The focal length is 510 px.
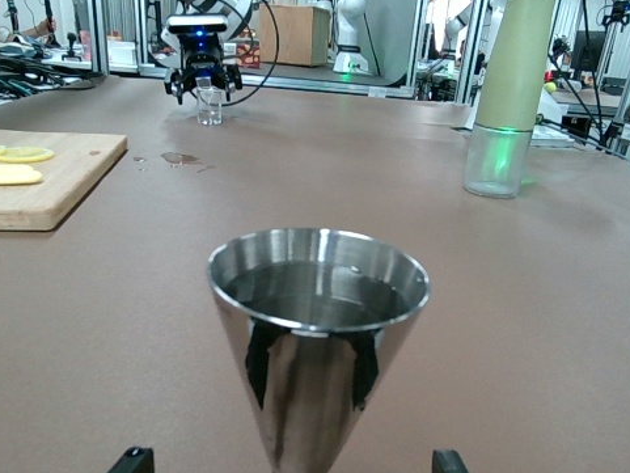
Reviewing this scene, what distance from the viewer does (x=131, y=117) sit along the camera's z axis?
967mm

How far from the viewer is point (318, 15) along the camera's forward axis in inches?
125.99

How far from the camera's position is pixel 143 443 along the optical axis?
20.9 centimetres

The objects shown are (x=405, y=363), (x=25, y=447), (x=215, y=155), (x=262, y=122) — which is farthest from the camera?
(x=262, y=122)

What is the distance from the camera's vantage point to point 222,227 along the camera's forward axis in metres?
0.461

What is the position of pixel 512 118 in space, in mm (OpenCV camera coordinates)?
(236, -140, 608)

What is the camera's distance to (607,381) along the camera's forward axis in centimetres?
27.6

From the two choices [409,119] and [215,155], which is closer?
[215,155]

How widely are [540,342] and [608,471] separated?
108 millimetres

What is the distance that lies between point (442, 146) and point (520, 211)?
1.298ft

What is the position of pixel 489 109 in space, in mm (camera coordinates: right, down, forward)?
(212, -154, 621)

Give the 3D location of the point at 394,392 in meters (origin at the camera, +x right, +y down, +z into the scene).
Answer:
(0.041, 0.080, 0.254)

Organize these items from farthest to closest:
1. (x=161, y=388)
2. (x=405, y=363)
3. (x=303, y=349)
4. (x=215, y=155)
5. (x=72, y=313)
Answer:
(x=215, y=155) → (x=72, y=313) → (x=405, y=363) → (x=161, y=388) → (x=303, y=349)

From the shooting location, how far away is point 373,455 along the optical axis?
21.2cm

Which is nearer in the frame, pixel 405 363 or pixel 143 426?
pixel 143 426

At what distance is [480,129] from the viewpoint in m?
0.639

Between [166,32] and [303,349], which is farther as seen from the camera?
[166,32]

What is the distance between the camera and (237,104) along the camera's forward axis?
1.284 m

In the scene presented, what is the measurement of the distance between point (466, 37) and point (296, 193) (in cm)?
141.5

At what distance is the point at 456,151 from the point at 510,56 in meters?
0.339

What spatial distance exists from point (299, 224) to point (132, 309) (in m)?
0.206

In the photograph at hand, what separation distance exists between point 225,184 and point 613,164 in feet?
2.412

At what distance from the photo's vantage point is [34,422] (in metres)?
0.216
